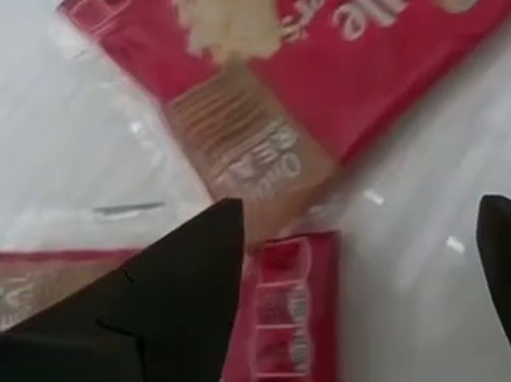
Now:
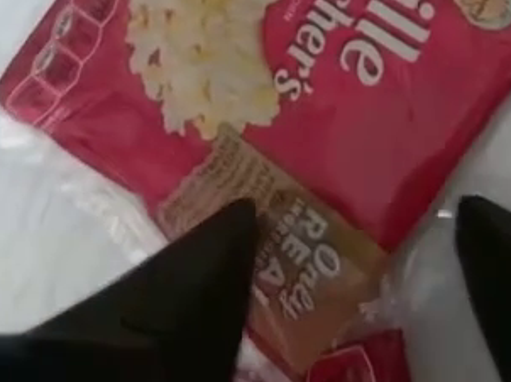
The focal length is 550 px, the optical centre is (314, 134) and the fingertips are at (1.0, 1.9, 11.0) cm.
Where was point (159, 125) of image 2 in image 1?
[184, 47]
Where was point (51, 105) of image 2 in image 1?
[104, 19]
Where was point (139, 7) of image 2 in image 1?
out of view
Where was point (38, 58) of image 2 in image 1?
out of view
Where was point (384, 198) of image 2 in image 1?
[345, 127]
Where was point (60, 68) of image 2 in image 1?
out of view
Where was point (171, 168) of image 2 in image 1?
[185, 80]
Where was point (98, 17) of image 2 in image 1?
out of view
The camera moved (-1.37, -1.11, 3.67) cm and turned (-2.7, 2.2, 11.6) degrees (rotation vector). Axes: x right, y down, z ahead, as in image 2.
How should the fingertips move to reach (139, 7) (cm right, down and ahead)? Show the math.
Same point in image 1: out of view, so can't triangulate
Depth ≈ 11.3 cm
Right of the camera = (x - centre x) × depth / focal length = (139 - 314) × 11.3 / 550 = -3.6 cm
Down from the camera = (y - centre y) × depth / focal length = (7 - 134) × 11.3 / 550 = -2.6 cm
From the fingertips = (right, down, depth) - fingertips = (-3.6, -2.6, 11.3) - (1.0, 1.9, 11.0) = (-4.6, -4.5, 0.3) cm
Would the fingertips close on that exact spot? no
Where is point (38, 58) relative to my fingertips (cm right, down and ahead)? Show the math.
Same point in image 1: out of view, so can't triangulate
Depth ≈ 12.1 cm
Right of the camera = (x - centre x) × depth / focal length = (38 - 314) × 12.1 / 550 = -6.1 cm
Down from the camera = (y - centre y) × depth / focal length = (58 - 134) × 12.1 / 550 = -1.7 cm
From the fingertips = (right, down, depth) - fingertips = (-6.1, -1.7, 12.1) - (1.0, 1.9, 11.0) = (-7.1, -3.6, 1.1) cm
Would the fingertips close on that exact spot? no
